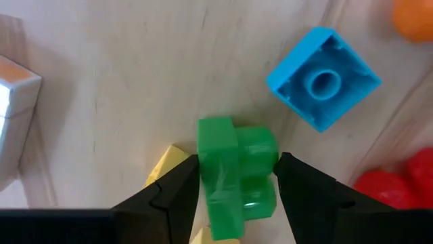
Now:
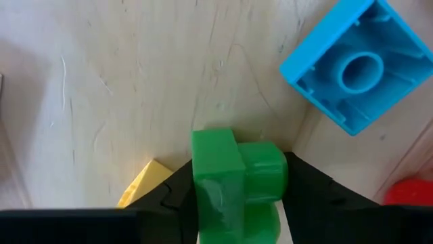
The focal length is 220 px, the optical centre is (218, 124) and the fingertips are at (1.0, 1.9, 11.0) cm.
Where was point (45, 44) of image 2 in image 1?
[78, 51]
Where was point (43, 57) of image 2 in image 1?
[75, 60]
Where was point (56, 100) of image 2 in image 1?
[84, 98]
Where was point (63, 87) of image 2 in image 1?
[90, 87]
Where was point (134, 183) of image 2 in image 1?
[157, 167]
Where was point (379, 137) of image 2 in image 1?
[346, 136]
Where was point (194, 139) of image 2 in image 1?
[199, 126]
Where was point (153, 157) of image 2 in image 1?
[171, 143]
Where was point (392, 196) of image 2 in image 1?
[360, 183]
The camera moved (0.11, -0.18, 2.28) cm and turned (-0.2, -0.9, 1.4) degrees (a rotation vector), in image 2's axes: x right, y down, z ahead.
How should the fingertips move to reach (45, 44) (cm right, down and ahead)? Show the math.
Same point in image 1: (78, 51)
Lens distortion: small
Without the rotation = (78, 51) rotated by (0.2, 0.9, -1.4) degrees = (81, 54)
Parallax in x = 81 − 45 = 36 px
Pixels from centre = 81 − 218 = -137 px
Depth = (focal length × move right − pixels from centre × move ahead) ÷ parallax = (220 × 0.11 − (-137) × 2.28) ÷ 36 = (24.2 − (-312.36)) ÷ 36 = 336.56 ÷ 36 = 9.3 cm
Right of the camera = (x − centre x) × depth ÷ focal length = (45 − 218) × 9.3 ÷ 220 = -7.3 cm
Down from the camera = (y − centre y) × depth ÷ focal length = (44 − 124) × 9.3 ÷ 220 = -3.4 cm
From the fingertips = (right, down, depth) − fingertips = (-7.3, -3.4, 9.3) − (1.0, 1.9, 11.0) = (-8.3, -5.3, -1.7) cm
If I closed now, would that point be between the fingertips? no
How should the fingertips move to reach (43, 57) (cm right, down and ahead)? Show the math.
Same point in image 1: (75, 60)
Lens distortion: small
Without the rotation = (75, 60) rotated by (0.2, 0.9, -1.4) degrees = (78, 63)
Parallax in x = 78 − 43 = 35 px
Pixels from centre = 78 − 218 = -140 px
Depth = (focal length × move right − pixels from centre × move ahead) ÷ parallax = (220 × 0.11 − (-140) × 2.28) ÷ 35 = (24.2 − (-319.2)) ÷ 35 = 343.4 ÷ 35 = 9.8 cm
Right of the camera = (x − centre x) × depth ÷ focal length = (43 − 218) × 9.8 ÷ 220 = -7.8 cm
Down from the camera = (y − centre y) × depth ÷ focal length = (57 − 124) × 9.8 ÷ 220 = -3.0 cm
From the fingertips = (right, down, depth) − fingertips = (-7.8, -3.0, 9.8) − (1.0, 1.9, 11.0) = (-8.8, -4.9, -1.2) cm
If I closed now, would that point be between the fingertips? no
